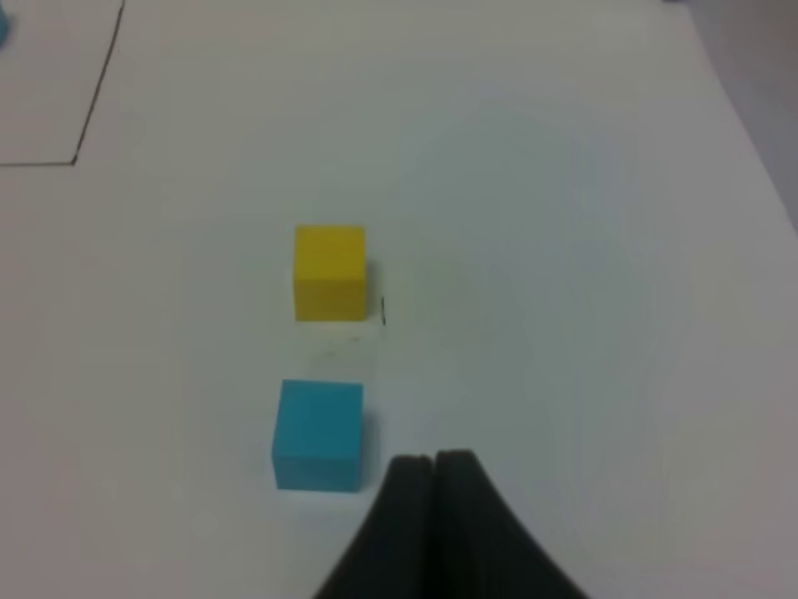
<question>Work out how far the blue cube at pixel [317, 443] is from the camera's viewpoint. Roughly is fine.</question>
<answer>0.35 m</answer>
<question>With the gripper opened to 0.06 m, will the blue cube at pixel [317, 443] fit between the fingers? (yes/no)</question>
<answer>yes</answer>
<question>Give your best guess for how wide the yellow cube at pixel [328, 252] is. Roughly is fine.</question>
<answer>0.04 m</answer>
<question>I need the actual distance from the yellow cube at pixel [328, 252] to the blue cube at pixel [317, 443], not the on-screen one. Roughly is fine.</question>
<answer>0.12 m</answer>
